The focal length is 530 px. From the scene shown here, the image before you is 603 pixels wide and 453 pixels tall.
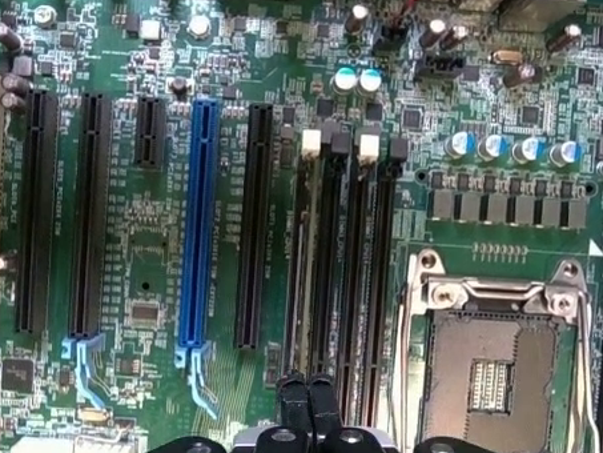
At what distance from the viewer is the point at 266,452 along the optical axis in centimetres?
10.3

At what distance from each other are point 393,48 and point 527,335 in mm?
120

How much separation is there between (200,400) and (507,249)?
0.423ft

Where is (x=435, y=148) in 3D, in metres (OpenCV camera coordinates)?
(0.051, -0.030, 0.205)

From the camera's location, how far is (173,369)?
0.642 ft

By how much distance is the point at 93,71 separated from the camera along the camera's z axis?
194mm

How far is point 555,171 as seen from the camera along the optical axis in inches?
8.25

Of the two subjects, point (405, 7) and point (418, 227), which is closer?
point (405, 7)

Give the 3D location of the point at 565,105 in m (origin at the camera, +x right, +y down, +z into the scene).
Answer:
(0.101, -0.046, 0.210)

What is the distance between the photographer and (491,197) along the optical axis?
0.662 feet

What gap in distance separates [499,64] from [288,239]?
0.345ft

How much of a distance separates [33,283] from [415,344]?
5.68 inches

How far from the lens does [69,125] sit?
0.634ft

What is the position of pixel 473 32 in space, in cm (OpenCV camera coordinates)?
(6.5, -7.4, 20.7)

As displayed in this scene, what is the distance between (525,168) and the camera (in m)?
0.208

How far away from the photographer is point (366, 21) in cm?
20.3

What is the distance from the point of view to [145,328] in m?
0.195

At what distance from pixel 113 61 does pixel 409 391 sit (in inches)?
6.63

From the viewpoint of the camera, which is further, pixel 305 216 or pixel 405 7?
pixel 305 216

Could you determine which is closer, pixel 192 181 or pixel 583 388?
pixel 192 181

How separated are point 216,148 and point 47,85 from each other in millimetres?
69
